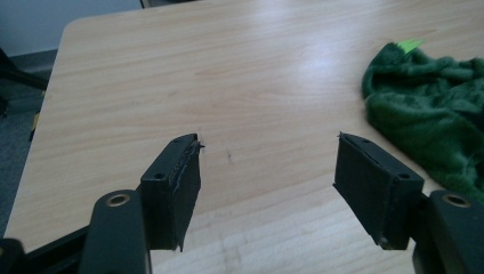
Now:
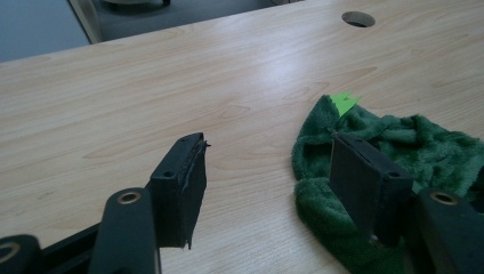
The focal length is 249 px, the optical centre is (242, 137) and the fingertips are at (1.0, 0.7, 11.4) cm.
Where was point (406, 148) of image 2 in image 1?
[463, 82]
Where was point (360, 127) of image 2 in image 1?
[423, 62]
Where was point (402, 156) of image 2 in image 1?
[458, 85]
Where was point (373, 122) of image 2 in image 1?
[435, 60]
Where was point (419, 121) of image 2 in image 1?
[477, 62]
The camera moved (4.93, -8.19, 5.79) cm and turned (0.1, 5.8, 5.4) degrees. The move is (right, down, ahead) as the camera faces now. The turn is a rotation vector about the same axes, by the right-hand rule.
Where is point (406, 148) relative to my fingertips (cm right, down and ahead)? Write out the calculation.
In image 1: (463, 82)
Lens distortion: small
Corrected for the turn = (463, 82) rotated by (-0.1, -5.8, -5.4) degrees = (416, 69)
Shift in y = 69 - 148 = -79 px
Pixels from centre = 69 - 137 = -68 px
Depth = (focal length × move down - pixels from centre × move ahead) / shift = (249 × (-8.19) - (-68) × 5.79) / (-79) = (-2039.31 - (-393.72)) / (-79) = -1645.59 / (-79) = 20.8 cm
Right of the camera ≈ 13.9 cm
Down from the camera ≈ 1.0 cm
From the fingertips = (right, down, depth) - fingertips = (13.9, 1.0, 20.8) - (1.0, 0.7, 11.4) = (12.9, 0.3, 9.4) cm
Would the fingertips close on that exact spot? no
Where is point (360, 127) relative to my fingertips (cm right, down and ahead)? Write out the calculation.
In image 1: (423, 62)
Lens distortion: small
Corrected for the turn = (423, 62) rotated by (-0.1, -5.8, -5.4) degrees = (380, 53)
Shift in y = 53 - 127 = -74 px
Pixels from centre = 53 - 137 = -84 px
Depth = (focal length × move down - pixels from centre × move ahead) / shift = (249 × (-8.19) - (-84) × 5.79) / (-74) = (-2039.31 - (-486.36)) / (-74) = -1552.95 / (-74) = 21.0 cm
Right of the camera = (x - centre x) × depth / focal length = (360 - 242) × 21.0 / 249 = 10.0 cm
Down from the camera = (y - centre y) × depth / focal length = (127 - 137) × 21.0 / 249 = -0.8 cm
From the fingertips = (right, down, depth) - fingertips = (10.0, -0.8, 21.0) - (1.0, 0.7, 11.4) = (9.0, -1.5, 9.6) cm
Would the fingertips close on that exact spot? no
